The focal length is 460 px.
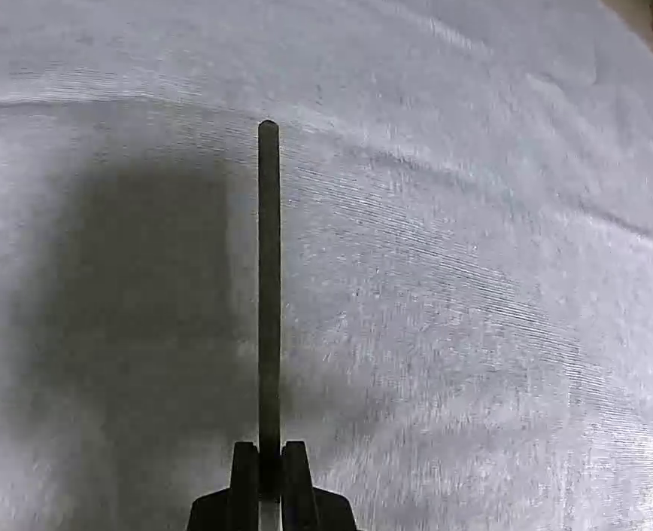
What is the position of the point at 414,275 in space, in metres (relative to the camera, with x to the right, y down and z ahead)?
(0.027, 0.003, 0.141)

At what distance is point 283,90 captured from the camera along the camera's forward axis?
0.497ft

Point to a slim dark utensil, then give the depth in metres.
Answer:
(270, 288), 0.113 metres

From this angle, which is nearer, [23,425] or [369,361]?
[23,425]

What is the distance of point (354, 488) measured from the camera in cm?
11.4

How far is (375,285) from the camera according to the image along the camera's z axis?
0.445 ft

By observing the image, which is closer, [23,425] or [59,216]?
[23,425]

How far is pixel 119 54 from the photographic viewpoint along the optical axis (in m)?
0.14

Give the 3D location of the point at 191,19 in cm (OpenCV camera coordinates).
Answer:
(-4.7, -9.6, 15.3)

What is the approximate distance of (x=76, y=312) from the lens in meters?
0.11

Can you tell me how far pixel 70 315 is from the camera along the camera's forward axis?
107mm

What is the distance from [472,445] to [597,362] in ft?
0.23

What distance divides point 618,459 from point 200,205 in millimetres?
178

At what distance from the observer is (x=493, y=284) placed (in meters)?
0.15

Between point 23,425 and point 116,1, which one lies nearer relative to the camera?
point 23,425

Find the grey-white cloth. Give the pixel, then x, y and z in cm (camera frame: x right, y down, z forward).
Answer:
(451, 242), at (4.1, -0.8, 14.9)

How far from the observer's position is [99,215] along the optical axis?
0.390ft

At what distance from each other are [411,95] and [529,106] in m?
0.07

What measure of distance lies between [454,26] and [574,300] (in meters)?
0.14
